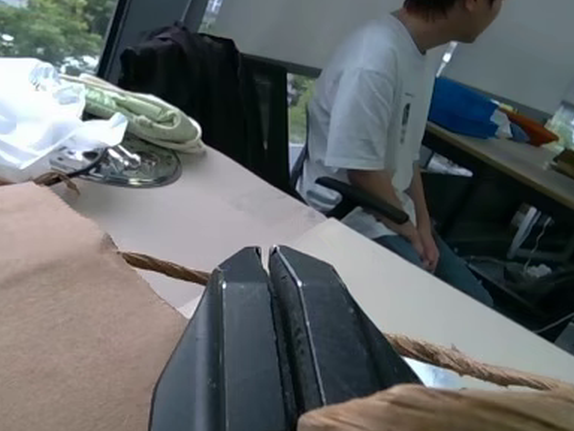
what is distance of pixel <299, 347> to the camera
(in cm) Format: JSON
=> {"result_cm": 6.7}
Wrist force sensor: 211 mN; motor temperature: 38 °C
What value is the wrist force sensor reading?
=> 211 mN
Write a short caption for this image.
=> A robot gripper works over a cluttered table while someone sits nearby.
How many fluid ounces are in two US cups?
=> 16 fluid ounces
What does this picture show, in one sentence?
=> It shows a black gripper near brown paper and twisted cord on a light table, with a seated person in a white T-shirt in the background.
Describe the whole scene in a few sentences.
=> A black two-fingered gripper points out over a pale table, with brown paper-like material and a twisted brown cord around it. A person in a white T-shirt sits on a chair beyond the table, facing away to the right. Dark clothing hangs near a window on the left, and another desk with colourful items stands on the right.
